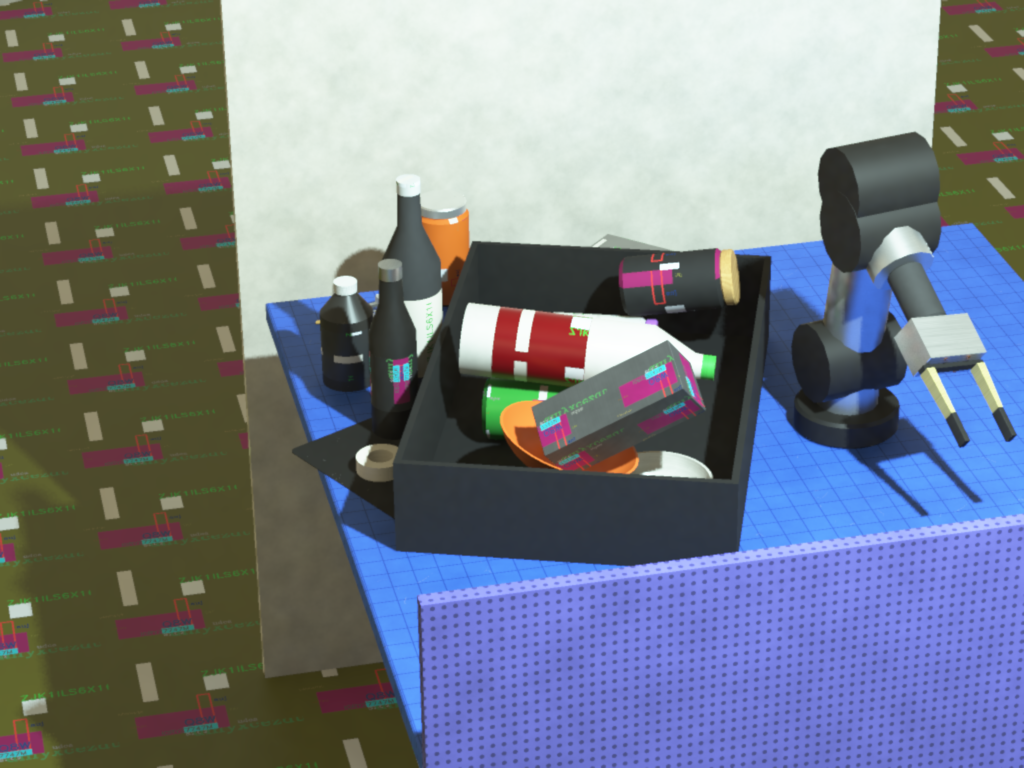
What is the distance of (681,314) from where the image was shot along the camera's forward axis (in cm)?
384.5

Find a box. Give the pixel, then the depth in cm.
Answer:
(618,408), 334.7 cm

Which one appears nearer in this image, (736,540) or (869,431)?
(736,540)

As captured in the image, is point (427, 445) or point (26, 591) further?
point (26, 591)

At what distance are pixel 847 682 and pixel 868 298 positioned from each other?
0.64 metres

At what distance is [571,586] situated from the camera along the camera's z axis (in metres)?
2.87

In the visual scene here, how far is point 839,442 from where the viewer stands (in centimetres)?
357.5

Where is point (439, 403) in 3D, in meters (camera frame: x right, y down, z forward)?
(-0.091, 0.024, 3.591)

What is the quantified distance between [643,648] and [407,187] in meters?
0.87

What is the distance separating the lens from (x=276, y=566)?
4400mm

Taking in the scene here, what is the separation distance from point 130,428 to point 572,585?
8.042 ft

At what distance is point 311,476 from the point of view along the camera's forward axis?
14.240 ft

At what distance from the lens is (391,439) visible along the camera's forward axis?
3.62m

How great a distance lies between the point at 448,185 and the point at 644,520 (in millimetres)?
992

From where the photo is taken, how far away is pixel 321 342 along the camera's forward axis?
372.3 cm

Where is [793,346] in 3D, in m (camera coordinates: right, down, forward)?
(0.353, -0.047, 3.606)

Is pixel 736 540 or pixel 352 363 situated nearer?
pixel 736 540

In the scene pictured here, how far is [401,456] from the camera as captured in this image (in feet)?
10.95
